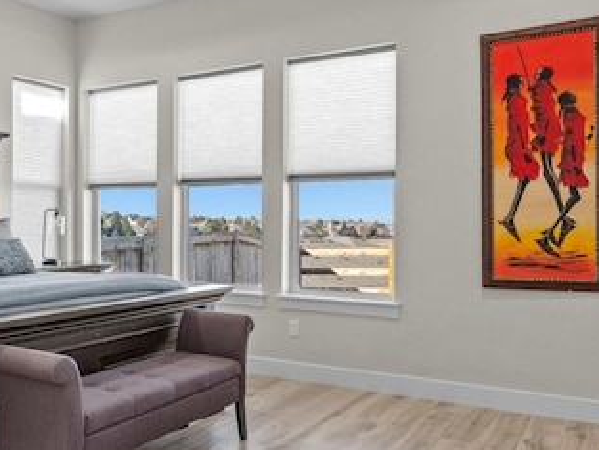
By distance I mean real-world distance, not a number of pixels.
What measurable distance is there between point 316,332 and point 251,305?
1.96 feet

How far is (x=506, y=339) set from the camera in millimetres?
3858

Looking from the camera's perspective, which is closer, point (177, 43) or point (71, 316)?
point (71, 316)

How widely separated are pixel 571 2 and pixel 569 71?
41 centimetres

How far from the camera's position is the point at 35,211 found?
5462 mm

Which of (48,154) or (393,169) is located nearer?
(393,169)

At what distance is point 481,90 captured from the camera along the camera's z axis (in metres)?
3.93

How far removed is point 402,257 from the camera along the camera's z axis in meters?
4.21

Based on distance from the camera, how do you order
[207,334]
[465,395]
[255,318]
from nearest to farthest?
[207,334]
[465,395]
[255,318]

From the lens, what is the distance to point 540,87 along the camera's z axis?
3.74 meters

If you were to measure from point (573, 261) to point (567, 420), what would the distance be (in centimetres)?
94

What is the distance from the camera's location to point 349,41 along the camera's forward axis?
4383mm

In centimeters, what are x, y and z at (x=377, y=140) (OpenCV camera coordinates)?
(55, -60, 435)

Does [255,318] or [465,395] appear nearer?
[465,395]

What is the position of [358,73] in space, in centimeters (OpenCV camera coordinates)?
(42, -109, 443)

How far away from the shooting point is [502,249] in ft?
12.6

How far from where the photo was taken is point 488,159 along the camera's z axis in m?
3.89

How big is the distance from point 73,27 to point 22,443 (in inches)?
176

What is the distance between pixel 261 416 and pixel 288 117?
2210 mm

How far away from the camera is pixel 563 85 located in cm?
368

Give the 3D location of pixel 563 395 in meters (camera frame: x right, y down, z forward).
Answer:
(1.57, 1.02, 3.68)

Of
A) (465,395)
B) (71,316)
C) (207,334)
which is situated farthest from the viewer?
(465,395)

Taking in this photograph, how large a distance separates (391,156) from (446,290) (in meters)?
1.00
